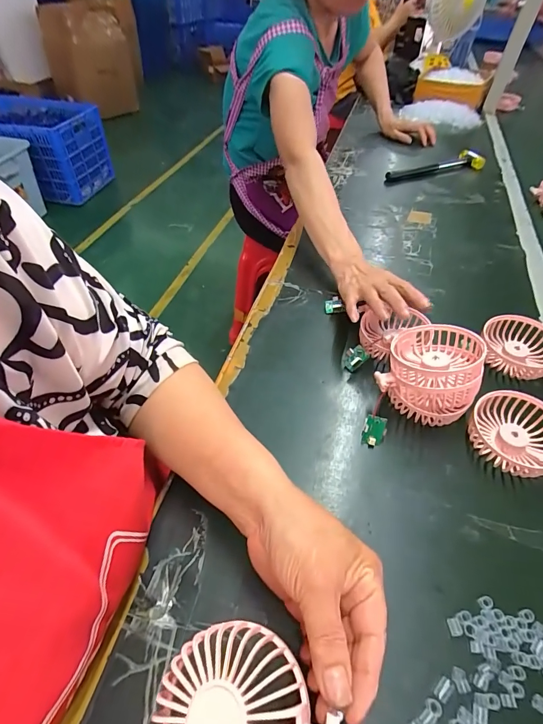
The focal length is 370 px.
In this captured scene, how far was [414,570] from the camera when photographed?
0.32m

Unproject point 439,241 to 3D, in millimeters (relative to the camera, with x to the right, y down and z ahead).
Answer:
(293, -210, 640)

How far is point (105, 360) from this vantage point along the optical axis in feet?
0.92

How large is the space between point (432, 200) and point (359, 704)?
2.584 ft

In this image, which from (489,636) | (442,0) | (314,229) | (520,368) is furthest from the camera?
(442,0)

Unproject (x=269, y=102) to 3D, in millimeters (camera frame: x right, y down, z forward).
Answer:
(-4, -472, 669)

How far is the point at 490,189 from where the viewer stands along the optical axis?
2.459ft

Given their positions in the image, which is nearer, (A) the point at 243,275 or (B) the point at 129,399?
(B) the point at 129,399

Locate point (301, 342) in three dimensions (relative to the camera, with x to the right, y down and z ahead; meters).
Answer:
(0.041, -0.027, 0.500)

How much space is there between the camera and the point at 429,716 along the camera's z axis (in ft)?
0.83

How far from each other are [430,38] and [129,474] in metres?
1.79

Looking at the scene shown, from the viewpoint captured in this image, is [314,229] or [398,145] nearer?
[314,229]

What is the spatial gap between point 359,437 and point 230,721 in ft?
0.85

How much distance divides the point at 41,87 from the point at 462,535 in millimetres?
2865

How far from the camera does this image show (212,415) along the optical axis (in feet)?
1.06

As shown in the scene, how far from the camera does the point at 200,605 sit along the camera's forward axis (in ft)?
0.99

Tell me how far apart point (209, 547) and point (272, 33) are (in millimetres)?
773

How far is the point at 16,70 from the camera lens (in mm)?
2013

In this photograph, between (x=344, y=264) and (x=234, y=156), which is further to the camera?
(x=234, y=156)

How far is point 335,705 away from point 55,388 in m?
0.25

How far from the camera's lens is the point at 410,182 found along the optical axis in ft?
2.60

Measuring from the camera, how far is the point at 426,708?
25.6cm

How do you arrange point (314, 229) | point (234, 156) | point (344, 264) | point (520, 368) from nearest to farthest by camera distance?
point (520, 368) < point (344, 264) < point (314, 229) < point (234, 156)
